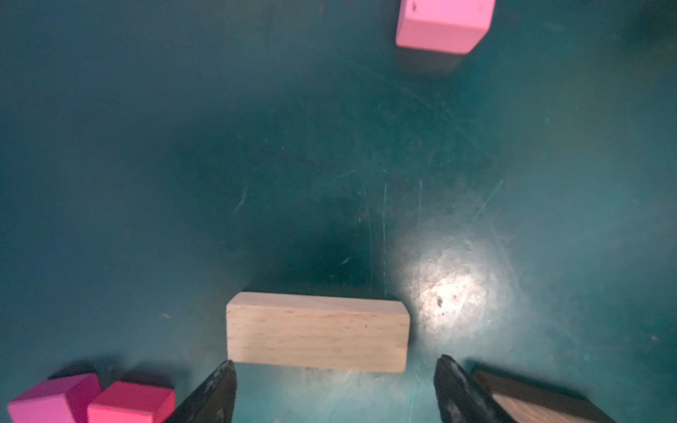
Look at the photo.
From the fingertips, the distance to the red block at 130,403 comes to 10.0 cm.
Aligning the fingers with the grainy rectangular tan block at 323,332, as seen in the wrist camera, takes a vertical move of 1.0 cm up.
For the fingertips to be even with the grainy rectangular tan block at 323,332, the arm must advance 0.6 cm.
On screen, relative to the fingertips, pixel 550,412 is lower.
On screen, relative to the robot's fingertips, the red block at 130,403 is lower.
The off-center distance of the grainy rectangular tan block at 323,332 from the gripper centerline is 0.4 cm left.
